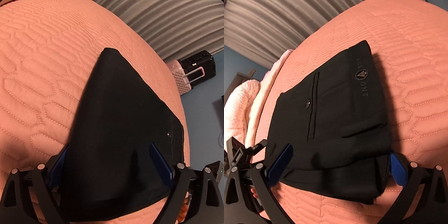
line length the surface at 184,96 to the surface at 170,63:
18.7 inches
line length the surface at 193,115 to the surface at 168,46:
36.1 inches
line length the surface at 151,44 to the surface at 201,97:
35.9 inches
